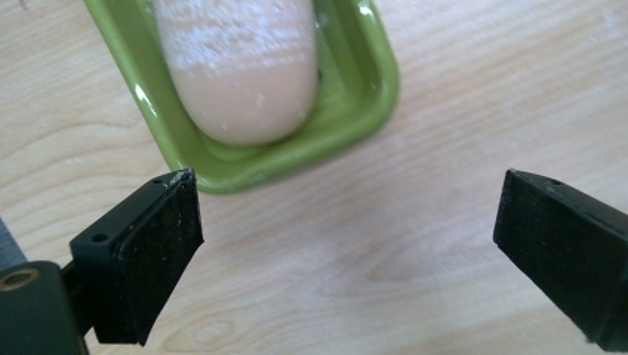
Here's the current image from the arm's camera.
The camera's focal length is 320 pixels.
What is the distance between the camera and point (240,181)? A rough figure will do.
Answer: I'd estimate 12 cm.
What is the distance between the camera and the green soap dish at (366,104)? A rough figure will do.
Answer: I'd estimate 12 cm.
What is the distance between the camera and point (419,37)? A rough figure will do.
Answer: I'd estimate 14 cm.
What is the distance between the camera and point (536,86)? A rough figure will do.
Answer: I'd estimate 14 cm.
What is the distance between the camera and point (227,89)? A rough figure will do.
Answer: I'd estimate 11 cm.
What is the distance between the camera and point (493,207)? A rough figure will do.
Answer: I'd estimate 15 cm.
